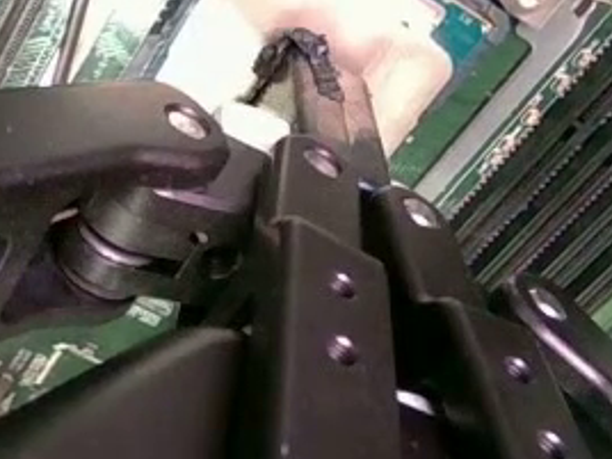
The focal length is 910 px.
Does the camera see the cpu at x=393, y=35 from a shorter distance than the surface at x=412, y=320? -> nope
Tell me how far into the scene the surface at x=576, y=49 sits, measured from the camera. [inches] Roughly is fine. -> 6
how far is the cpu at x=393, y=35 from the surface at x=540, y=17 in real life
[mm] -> 25
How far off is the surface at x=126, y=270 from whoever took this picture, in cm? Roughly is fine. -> 11
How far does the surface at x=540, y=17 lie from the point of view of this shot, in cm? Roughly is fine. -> 15
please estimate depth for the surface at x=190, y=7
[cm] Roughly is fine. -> 15
